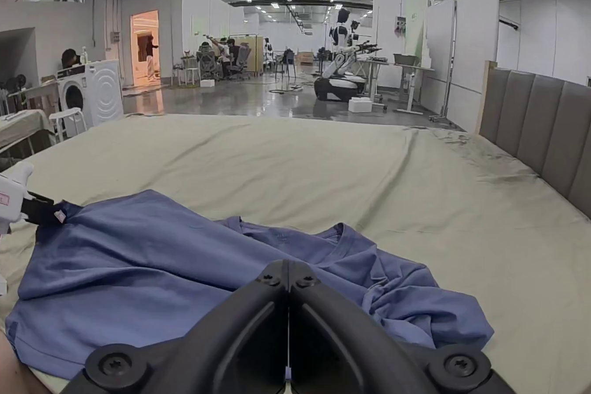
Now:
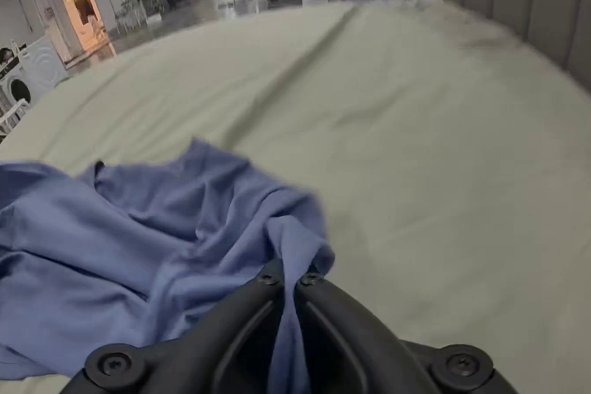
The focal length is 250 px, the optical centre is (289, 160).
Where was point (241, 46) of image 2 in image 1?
[333, 153]
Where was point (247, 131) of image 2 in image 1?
[366, 226]
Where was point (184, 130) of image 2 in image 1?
[315, 213]
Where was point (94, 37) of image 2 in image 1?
[147, 78]
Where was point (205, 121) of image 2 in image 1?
[331, 211]
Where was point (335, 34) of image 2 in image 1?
[405, 161]
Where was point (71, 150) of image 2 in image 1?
[191, 196]
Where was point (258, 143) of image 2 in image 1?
[375, 235]
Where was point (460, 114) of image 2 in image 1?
[490, 232]
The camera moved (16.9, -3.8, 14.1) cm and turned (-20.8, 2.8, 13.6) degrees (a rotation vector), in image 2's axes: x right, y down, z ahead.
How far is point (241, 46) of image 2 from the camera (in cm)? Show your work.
In image 1: (333, 153)
Lens distortion: too large to triangulate
Depth by eye ≈ 53.5 cm
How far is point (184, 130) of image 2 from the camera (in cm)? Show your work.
In image 1: (315, 213)
Lens distortion: too large to triangulate
Depth by eye ≈ 31.5 cm
